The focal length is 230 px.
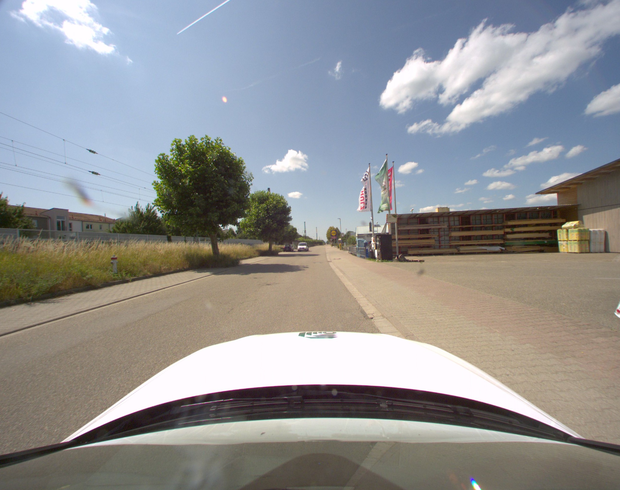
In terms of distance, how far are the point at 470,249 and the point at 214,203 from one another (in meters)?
33.0

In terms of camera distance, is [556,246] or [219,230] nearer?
[219,230]

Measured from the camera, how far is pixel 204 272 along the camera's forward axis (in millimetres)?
13327

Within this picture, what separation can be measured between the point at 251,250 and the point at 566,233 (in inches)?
1505

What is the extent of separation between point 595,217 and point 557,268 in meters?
25.7

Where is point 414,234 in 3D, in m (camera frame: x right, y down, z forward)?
(14.61, -1.37, 33.71)

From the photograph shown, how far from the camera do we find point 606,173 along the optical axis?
24882 mm

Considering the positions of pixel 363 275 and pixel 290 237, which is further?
pixel 290 237

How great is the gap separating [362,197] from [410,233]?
16.2m

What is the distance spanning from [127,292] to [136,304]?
2.14 m

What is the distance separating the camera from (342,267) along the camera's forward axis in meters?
14.6

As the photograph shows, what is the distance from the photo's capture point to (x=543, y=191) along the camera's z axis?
103ft

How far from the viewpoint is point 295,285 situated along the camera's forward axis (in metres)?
8.79

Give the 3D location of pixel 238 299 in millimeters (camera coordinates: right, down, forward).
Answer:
(-2201, 1583, 6711)

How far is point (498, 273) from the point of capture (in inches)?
388

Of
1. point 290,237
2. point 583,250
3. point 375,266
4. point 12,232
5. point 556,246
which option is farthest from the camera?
point 290,237

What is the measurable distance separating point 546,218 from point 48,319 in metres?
44.7

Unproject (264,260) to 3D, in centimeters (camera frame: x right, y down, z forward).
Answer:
(-507, 172, 2343)

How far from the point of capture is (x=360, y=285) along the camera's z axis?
8.34 metres

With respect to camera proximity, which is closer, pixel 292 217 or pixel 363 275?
pixel 363 275

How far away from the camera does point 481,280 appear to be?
7830 millimetres

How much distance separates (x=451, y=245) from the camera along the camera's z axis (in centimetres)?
3299

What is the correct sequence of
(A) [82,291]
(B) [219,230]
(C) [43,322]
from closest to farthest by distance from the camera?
(C) [43,322] → (A) [82,291] → (B) [219,230]
